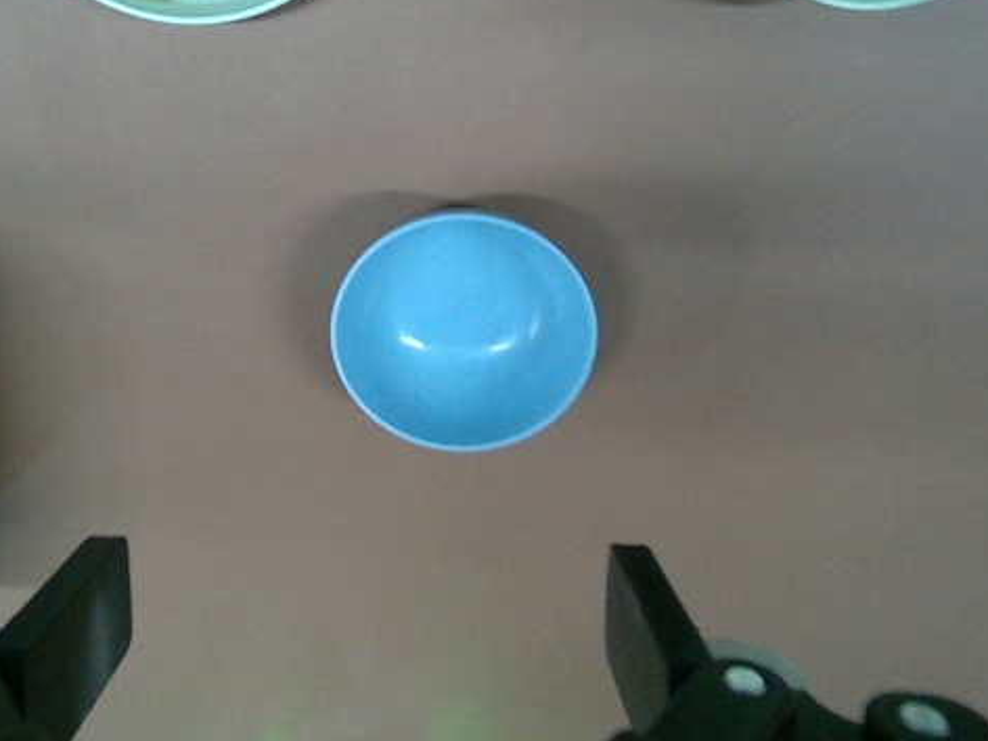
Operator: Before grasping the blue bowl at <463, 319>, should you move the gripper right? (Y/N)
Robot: Y.
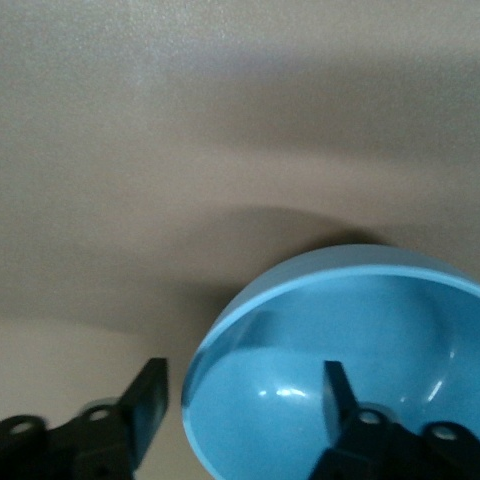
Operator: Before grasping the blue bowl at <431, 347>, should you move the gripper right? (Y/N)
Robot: Y.
